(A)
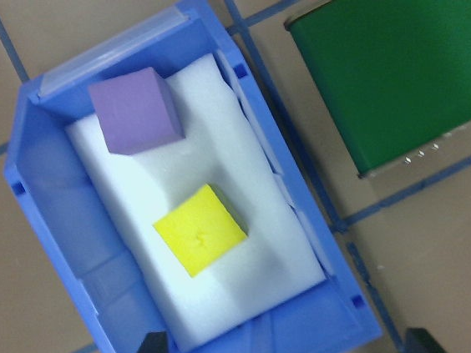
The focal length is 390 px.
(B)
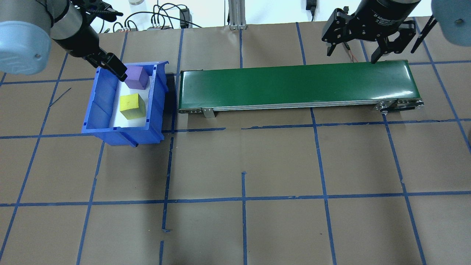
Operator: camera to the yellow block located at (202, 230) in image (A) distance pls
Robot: 13.9 inches.
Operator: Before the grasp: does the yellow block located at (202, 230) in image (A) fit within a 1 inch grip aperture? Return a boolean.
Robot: False
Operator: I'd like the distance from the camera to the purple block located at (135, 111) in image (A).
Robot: 13.7 inches.
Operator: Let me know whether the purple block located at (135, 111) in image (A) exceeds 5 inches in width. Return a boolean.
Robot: False
